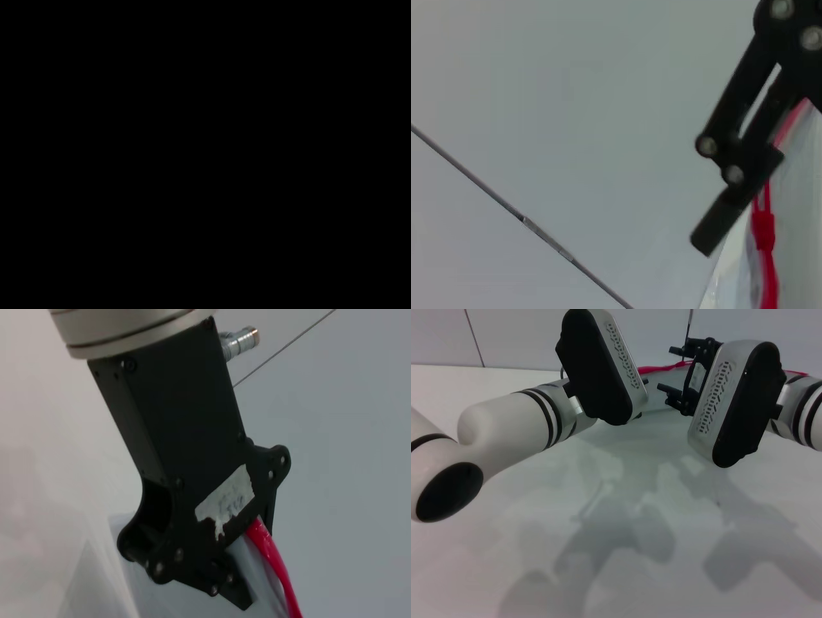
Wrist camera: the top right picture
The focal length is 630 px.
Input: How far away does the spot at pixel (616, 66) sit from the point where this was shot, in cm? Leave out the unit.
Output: 43.8
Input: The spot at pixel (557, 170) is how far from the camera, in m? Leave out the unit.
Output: 0.401
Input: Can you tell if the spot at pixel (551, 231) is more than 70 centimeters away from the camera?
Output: No
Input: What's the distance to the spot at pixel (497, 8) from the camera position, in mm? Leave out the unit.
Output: 378
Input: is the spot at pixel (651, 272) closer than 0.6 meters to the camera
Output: Yes
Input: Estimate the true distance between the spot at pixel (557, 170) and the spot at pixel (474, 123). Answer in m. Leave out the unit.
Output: 0.064
